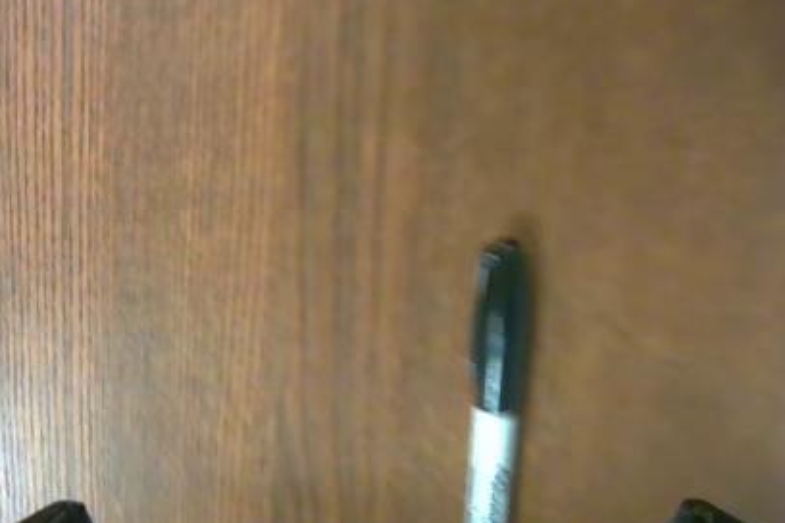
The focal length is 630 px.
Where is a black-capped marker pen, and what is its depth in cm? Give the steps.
Pixel: (499, 322)
Endpoints: (469, 444), (515, 446)
Size in the image = √((515 − 469)² + (446 − 444)²) = 46 px
True size ≈ 1.4 cm
Depth = focal length × true size ÷ size in the image = 630 × 1.4 ÷ 46 = 19.2 cm
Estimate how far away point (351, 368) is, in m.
0.190
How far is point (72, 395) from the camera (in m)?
0.183
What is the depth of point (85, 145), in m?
0.167
